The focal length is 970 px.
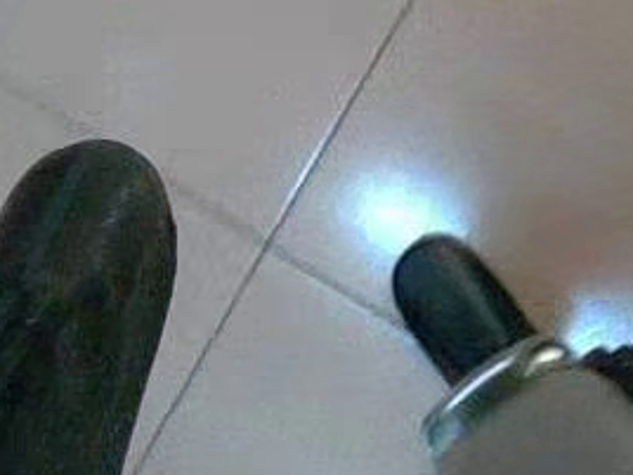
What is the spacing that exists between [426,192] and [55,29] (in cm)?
28.0

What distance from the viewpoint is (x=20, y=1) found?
2.228 ft

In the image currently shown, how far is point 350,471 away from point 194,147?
0.819ft

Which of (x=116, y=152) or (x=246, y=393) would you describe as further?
(x=246, y=393)

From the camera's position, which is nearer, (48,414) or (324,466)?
(48,414)

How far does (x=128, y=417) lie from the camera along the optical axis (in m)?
0.098

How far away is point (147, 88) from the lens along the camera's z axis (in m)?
0.672

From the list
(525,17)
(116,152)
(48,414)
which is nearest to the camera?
(48,414)

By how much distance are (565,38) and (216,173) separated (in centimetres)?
25.4

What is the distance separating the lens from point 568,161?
2.051ft

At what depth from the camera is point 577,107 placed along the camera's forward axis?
0.619 meters

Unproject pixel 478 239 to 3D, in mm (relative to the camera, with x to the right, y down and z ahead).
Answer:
(109, 1, 643)

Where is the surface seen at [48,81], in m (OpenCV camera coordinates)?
(-0.185, -0.109, 0.684)

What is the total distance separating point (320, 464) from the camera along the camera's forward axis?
0.686 m

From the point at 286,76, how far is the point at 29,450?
23.37 inches

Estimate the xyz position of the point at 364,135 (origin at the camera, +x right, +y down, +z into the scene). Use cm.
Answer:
(3.3, -6.9, 64.8)

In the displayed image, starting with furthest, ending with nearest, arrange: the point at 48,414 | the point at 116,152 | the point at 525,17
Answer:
1. the point at 525,17
2. the point at 116,152
3. the point at 48,414

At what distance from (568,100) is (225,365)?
299 millimetres

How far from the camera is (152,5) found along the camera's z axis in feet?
2.170

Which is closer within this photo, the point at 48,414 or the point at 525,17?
the point at 48,414

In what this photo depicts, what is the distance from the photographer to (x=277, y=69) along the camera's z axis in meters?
0.652

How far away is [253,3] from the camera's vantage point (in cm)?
64.7
